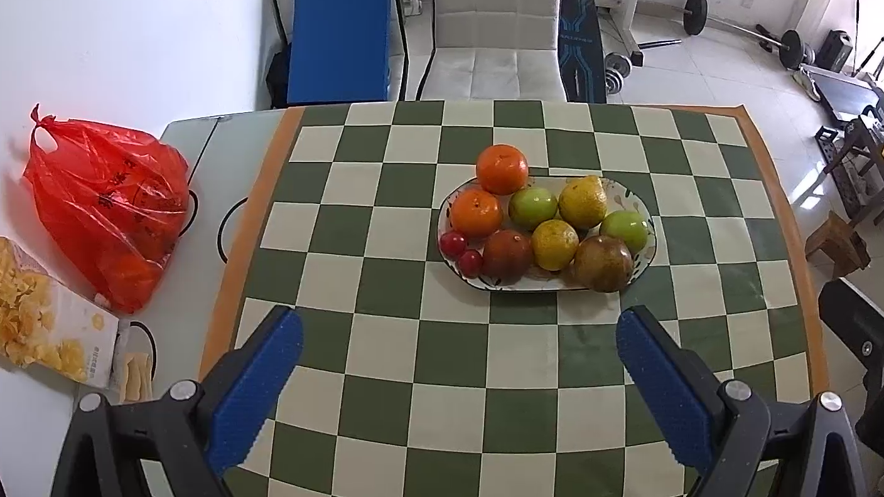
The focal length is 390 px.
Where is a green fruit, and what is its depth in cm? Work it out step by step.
Position in the image: (532, 204)
Endpoints: (511, 218), (551, 194)
Apparent span = sqrt((551 - 511)^2 + (218 - 194)^2) = 47 px
Actual span: about 5.6 cm
Depth = focal length * actual span / apparent span = 390 * 5.6 / 47 = 46.5 cm
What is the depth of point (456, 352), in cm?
40.2
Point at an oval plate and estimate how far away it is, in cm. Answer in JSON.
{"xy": [619, 198], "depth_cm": 48.1}
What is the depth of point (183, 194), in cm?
49.5
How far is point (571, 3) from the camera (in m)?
1.729
